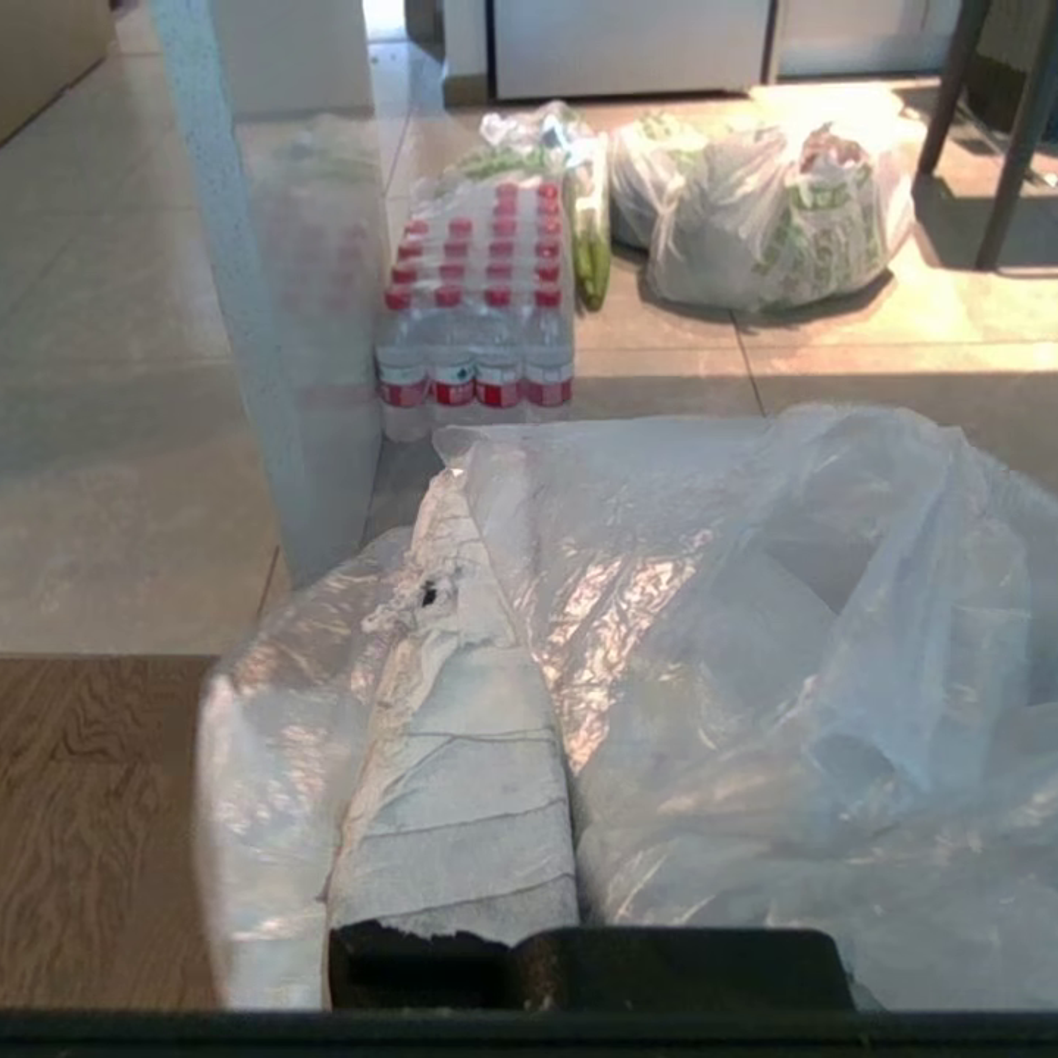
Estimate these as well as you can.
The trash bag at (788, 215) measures 27 centimeters across.
